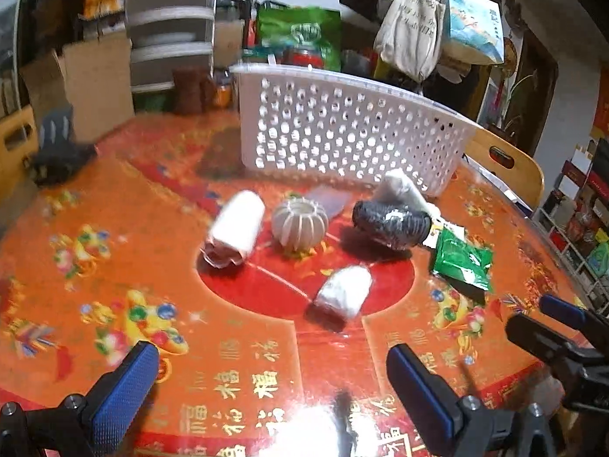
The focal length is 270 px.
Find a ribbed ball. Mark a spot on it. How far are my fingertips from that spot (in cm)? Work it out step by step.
Where the fingertips would meet: at (271, 336), depth ≈ 13.1 cm
Ribbed ball: at (300, 221), depth ≈ 18.9 cm
Forward = object depth - fingertip depth = 18.9 - 13.1 = 5.8 cm
Right of the fingertips ≈ 2.0 cm
Down from the fingertips ≈ -6.6 cm
Straight-line distance = sqrt(forward^2 + right^2 + down^2) = sqrt(5.8^2 + 2.0^2 + (-6.6)^2) = 9.0 cm
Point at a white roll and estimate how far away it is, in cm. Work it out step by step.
Pixel: (236, 227)
Opposite edges: (213, 222), (257, 238)
Span in pixels = sqrt((257 - 213)^2 + (238 - 222)^2) = 47 px
True span ≈ 3.4 cm
Distance = focal length * true span / span in pixels = 270 * 3.4 / 47 = 19.5 cm
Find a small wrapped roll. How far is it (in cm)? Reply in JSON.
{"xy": [343, 293], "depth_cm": 15.8}
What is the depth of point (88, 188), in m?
0.27
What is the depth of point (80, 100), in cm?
30.3
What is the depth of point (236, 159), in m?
0.34
